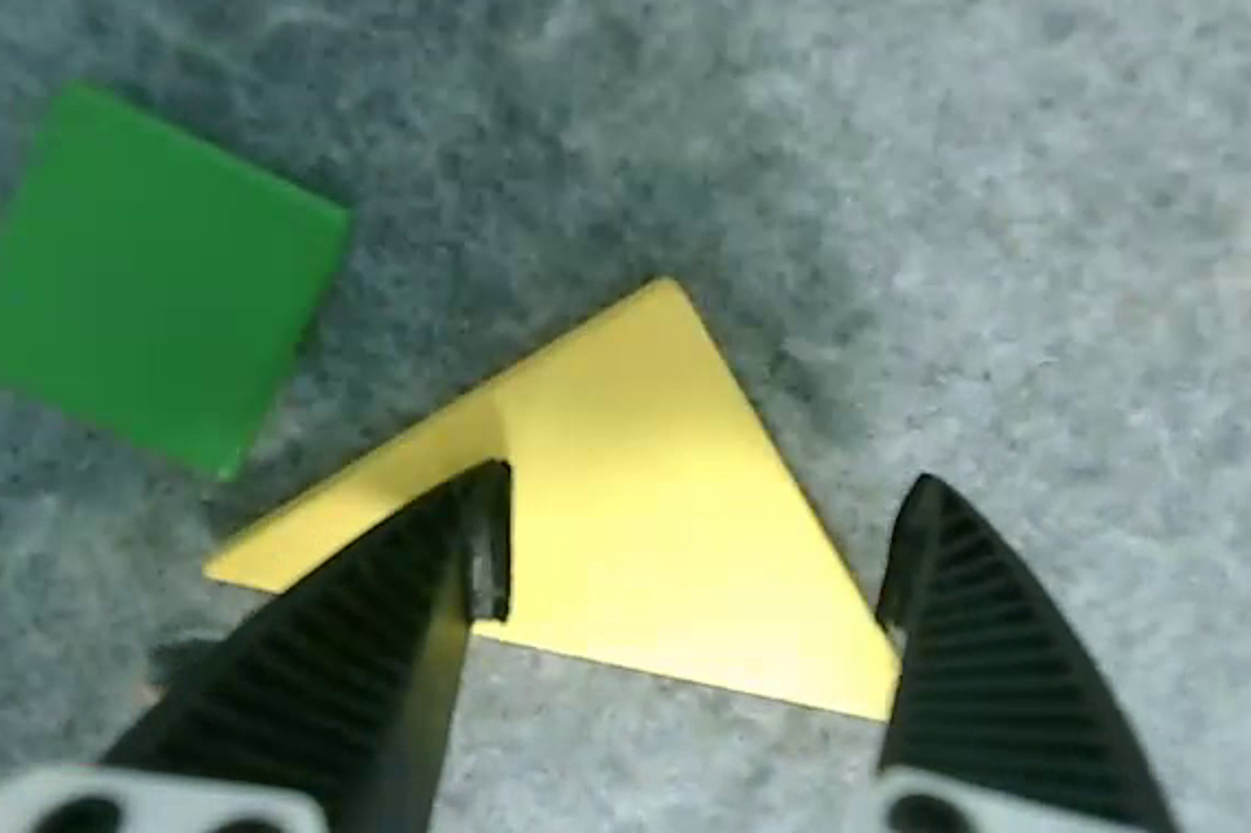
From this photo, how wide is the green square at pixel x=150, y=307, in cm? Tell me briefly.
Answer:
Around 3.5 cm across.
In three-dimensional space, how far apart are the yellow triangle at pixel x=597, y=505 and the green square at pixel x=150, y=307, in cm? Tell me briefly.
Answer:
Somewhere around 5.8 cm.
